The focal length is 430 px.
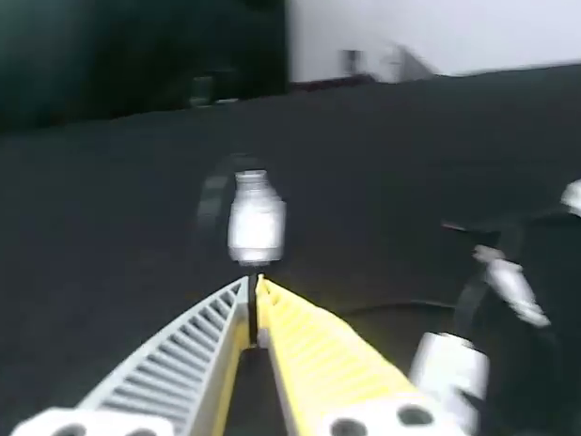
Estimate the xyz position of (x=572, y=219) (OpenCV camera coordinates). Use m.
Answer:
(0.216, 0.001, 0.335)

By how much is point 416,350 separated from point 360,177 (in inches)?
6.30

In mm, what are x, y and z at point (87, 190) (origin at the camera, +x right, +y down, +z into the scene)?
(-175, -24, 366)

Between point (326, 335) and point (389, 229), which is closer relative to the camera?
point (326, 335)

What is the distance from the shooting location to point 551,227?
12.95 inches

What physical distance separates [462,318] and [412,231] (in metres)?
0.076

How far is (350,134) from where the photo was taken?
41.5 cm

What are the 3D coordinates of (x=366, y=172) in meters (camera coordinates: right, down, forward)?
(0.066, -0.040, 0.376)

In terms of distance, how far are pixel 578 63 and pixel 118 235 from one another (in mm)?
536

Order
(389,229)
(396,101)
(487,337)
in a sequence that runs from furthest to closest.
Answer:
(396,101)
(389,229)
(487,337)

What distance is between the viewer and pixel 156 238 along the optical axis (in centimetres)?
32.8

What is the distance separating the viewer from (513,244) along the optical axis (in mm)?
318

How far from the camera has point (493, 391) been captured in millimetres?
246

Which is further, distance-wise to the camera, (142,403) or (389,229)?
(389,229)

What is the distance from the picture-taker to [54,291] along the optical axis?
0.296m

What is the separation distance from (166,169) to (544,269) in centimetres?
31.0

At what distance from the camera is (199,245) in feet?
1.055

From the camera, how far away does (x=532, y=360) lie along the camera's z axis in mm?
258

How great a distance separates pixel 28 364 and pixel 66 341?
0.024 metres

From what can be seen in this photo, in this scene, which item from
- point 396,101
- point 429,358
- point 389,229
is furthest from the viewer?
point 396,101

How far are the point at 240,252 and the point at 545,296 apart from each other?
209 mm

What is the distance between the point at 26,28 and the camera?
429 millimetres

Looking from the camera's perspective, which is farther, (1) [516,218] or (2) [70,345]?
(1) [516,218]
